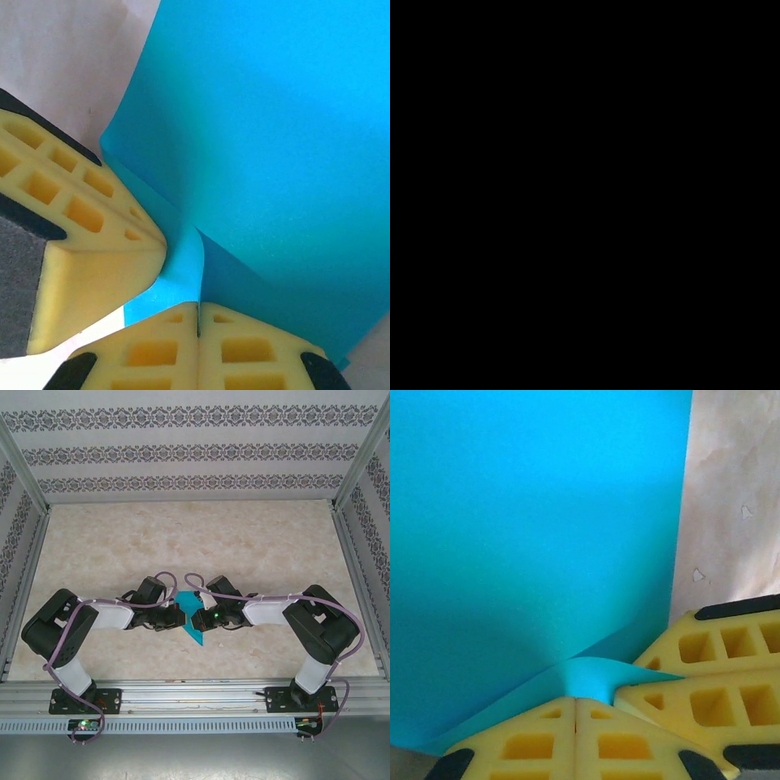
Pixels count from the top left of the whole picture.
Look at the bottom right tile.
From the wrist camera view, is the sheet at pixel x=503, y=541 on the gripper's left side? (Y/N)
Y.
